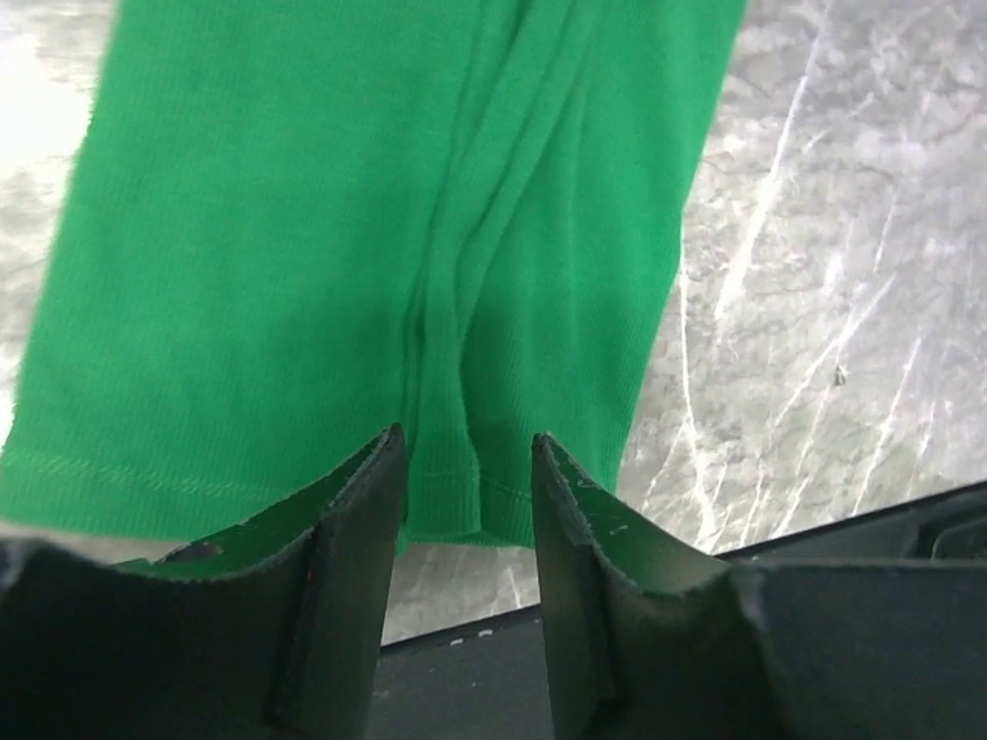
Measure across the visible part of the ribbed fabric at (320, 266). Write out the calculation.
Real span ≈ 18.9 cm
Edge pixels: (52, 262), (675, 273)
Span in the image = √((675 - 52)² + (273 - 262)²) = 623 px
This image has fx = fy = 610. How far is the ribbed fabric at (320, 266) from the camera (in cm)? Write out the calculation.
Depth = focal length × real span / span in the image = 610 × 18.9 / 623 = 18.5 cm
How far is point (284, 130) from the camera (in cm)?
16.2
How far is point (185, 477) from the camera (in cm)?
15.9
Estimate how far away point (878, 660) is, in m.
0.030
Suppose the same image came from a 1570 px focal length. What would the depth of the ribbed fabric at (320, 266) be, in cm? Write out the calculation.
Depth = focal length × real span / span in the image = 1570 × 18.9 / 623 = 47.6 cm
